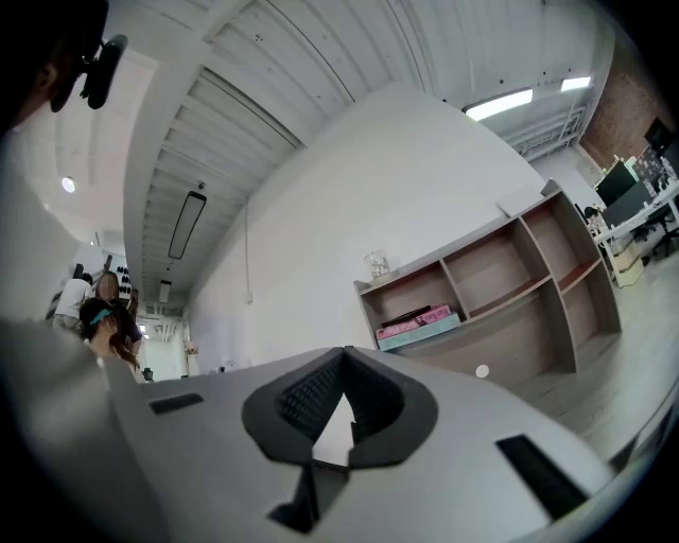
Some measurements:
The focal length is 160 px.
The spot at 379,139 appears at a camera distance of 82.3 centimeters.
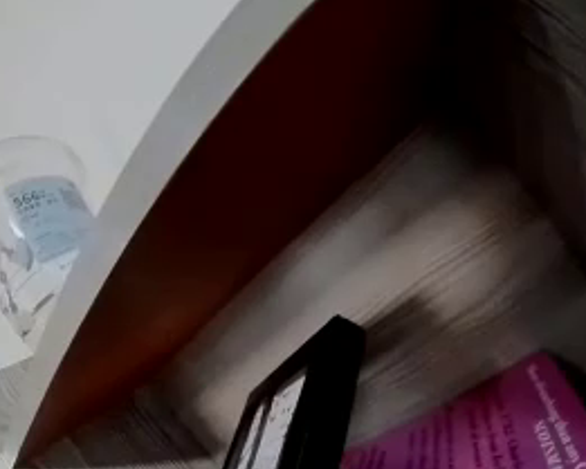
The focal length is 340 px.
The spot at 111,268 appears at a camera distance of 7.7 centimeters.
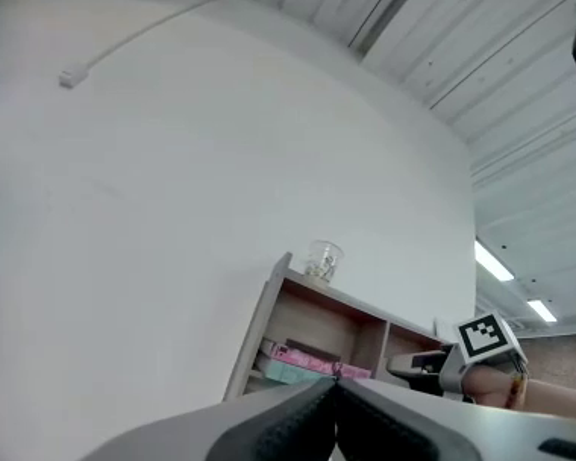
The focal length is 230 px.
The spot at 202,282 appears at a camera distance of 55.1 centimeters.
